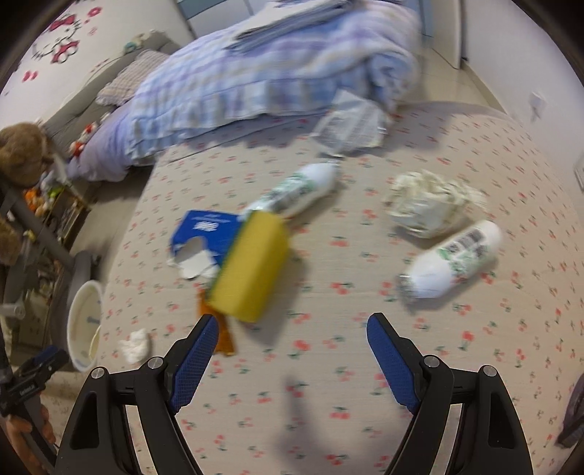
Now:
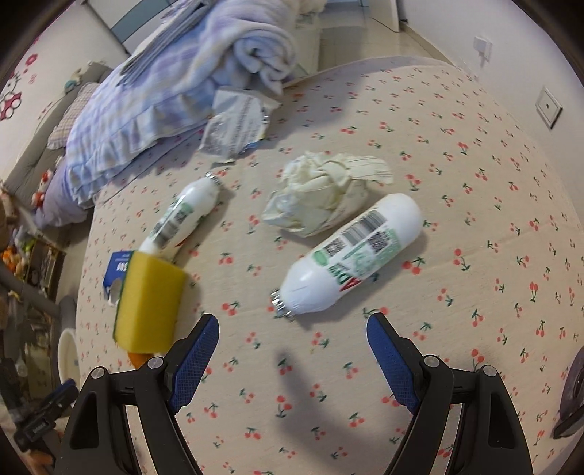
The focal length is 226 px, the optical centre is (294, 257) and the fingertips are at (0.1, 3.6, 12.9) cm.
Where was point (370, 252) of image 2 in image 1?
[476, 258]
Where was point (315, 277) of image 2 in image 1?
[440, 268]
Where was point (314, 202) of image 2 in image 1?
[439, 212]
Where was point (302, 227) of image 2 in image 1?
[422, 229]
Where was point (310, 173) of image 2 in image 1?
[436, 189]
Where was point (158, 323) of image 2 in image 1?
[262, 290]
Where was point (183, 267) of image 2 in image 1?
[287, 241]
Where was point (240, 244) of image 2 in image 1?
[355, 232]
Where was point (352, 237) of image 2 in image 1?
[465, 244]
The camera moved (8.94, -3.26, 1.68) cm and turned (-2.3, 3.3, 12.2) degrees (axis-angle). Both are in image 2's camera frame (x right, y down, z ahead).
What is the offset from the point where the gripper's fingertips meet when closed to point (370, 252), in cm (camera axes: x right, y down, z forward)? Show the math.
Match in image 1: (476, 258)
Lens distortion: too large to triangulate
Depth by eye ≈ 13.4 cm
Right of the camera ≈ 4.7 cm
Down from the camera ≈ -0.3 cm
From the fingertips = (right, down, depth) - fingertips = (4.7, -0.3, 13.4) - (0.1, 3.6, 12.9) = (4.6, -3.9, 0.5) cm
Between the fingers? no
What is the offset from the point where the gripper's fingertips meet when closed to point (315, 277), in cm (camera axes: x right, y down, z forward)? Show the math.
Match in image 1: (440, 268)
Lens distortion: too large to triangulate
Depth by eye ≈ 13.7 cm
Right of the camera = (x - centre x) × depth / focal length = (315 - 294) × 13.7 / 226 = 1.3 cm
Down from the camera = (y - centre y) × depth / focal length = (277 - 257) × 13.7 / 226 = 1.2 cm
From the fingertips = (right, down, depth) - fingertips = (1.3, 1.2, 13.7) - (0.1, 3.6, 12.9) = (1.2, -2.4, 0.8) cm
Between the fingers? no
